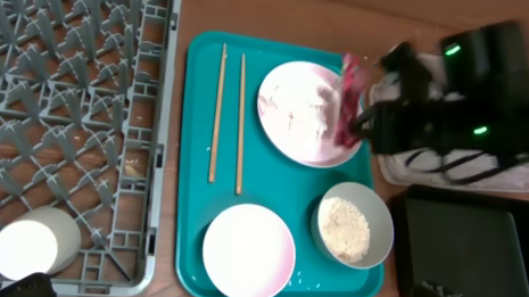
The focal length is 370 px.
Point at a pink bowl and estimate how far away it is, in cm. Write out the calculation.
Pixel: (248, 250)
Edge pixels: (203, 253), (295, 253)
Span in the image = 295 - 203 = 92 px
Physical span ≈ 11.9 cm
Distance from the camera = focal length * physical span / span in the image = 370 * 11.9 / 92 = 47.9 cm
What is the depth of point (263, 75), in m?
0.609
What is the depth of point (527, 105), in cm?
32.7
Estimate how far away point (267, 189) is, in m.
0.545
